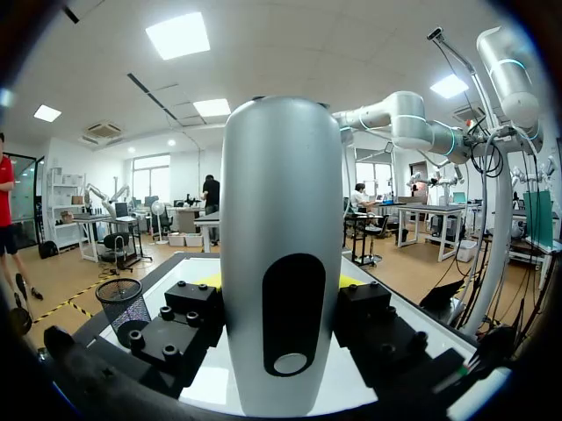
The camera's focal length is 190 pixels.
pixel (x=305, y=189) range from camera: 2.8 inches.
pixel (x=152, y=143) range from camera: 153.5 inches.
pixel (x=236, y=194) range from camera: 2.9 inches.
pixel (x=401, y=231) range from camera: 112.7 inches.
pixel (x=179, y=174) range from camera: 193.1 inches.
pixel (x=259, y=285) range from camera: 2.7 inches.
